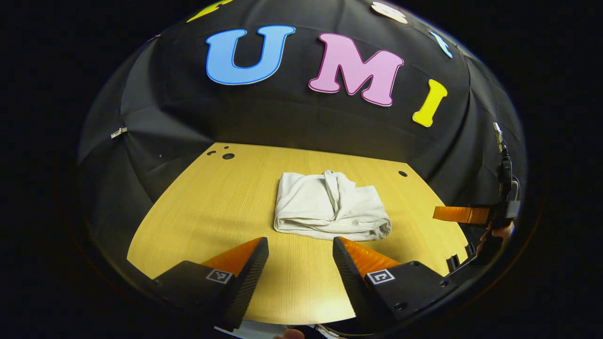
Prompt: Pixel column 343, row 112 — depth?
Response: That's 54.2 cm.

